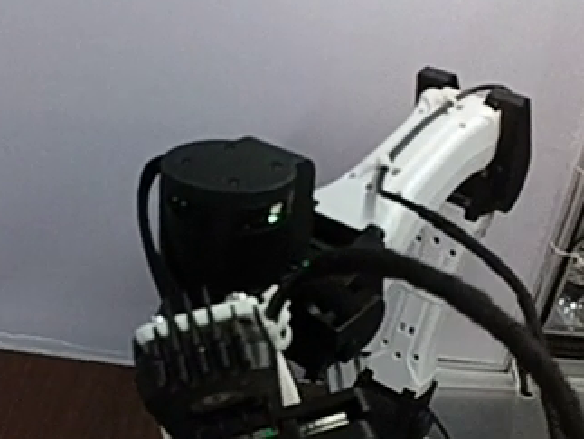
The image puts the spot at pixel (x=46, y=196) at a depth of 73.7 cm.
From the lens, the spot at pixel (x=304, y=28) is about 66.3 cm away.
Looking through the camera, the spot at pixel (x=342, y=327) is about 29.8 cm away.
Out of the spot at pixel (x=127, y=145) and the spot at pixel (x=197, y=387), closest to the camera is the spot at pixel (x=197, y=387).
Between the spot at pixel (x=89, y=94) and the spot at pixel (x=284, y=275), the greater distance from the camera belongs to the spot at pixel (x=89, y=94).
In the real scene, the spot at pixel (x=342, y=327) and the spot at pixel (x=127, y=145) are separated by 49.3 cm, point to point.
